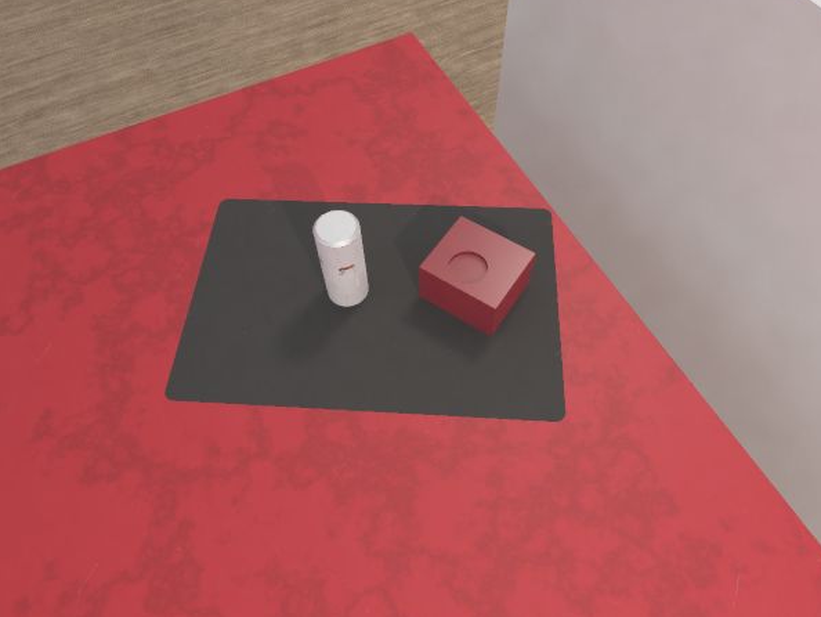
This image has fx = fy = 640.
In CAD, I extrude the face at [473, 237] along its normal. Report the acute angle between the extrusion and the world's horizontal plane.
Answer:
90 degrees
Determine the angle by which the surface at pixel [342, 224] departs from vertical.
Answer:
90 degrees
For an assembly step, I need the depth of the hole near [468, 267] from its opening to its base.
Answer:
0.006 m
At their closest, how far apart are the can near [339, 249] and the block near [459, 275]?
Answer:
0.066 m
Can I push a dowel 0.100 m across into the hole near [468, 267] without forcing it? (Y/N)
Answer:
N
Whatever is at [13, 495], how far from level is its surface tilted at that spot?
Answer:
0 degrees
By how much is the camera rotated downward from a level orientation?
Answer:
59 degrees
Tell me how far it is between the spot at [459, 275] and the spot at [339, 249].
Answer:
0.152 m
